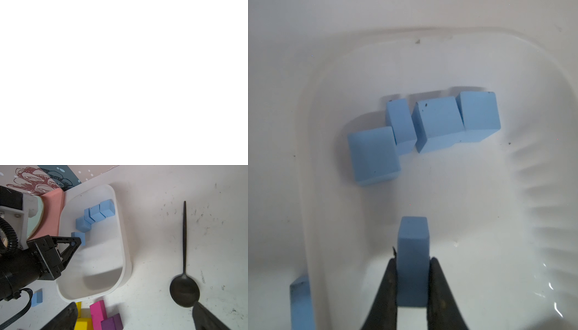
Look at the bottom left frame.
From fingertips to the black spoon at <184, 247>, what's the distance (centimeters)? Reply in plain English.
The separation between the fingertips and the black spoon at <184, 247> measures 18 centimeters.
